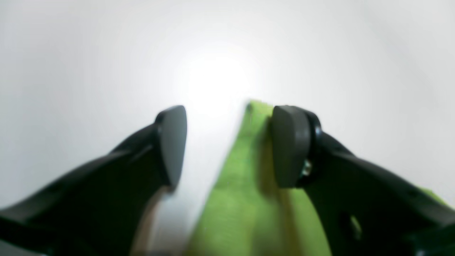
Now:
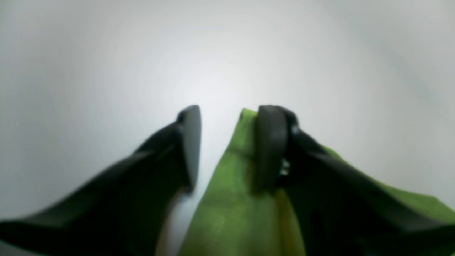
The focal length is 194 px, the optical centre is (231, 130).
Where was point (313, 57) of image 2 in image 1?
[327, 65]
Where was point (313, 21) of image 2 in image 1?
[329, 29]
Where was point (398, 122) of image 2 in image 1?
[399, 130]
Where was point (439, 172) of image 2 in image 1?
[431, 177]
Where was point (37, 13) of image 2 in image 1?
[72, 10]
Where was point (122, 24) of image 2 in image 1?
[151, 24]
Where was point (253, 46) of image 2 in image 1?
[272, 51]
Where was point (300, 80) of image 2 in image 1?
[313, 87]
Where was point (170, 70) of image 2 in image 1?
[196, 72]
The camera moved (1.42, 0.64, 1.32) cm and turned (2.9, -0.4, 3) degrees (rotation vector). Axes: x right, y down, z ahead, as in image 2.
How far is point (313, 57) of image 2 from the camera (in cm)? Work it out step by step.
Match in image 1: (327, 65)
Lens distortion: small
Corrected for the turn = (327, 65) rotated by (-2.9, 0.4, -3) degrees = (324, 71)
Disparity in y = 71 - 57 = 14 px
Pixels from centre = 71 - 130 = -59 px
Depth = (focal length * move down - pixels from centre * move ahead) / disparity = (194 * 0.64 - (-59) * 1.32) / 14 = (124.16 - (-77.88)) / 14 = 202.04 / 14 = 14.4 cm
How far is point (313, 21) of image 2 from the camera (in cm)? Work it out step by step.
Match in image 1: (329, 29)
Lens distortion: small
Corrected for the turn = (329, 29) rotated by (-2.9, 0.4, -3) degrees = (323, 36)
Disparity in y = 36 - 21 = 15 px
Pixels from centre = 36 - 130 = -94 px
Depth = (focal length * move down - pixels from centre * move ahead) / disparity = (194 * 0.64 - (-94) * 1.32) / 15 = (124.16 - (-124.08)) / 15 = 248.24 / 15 = 16.5 cm
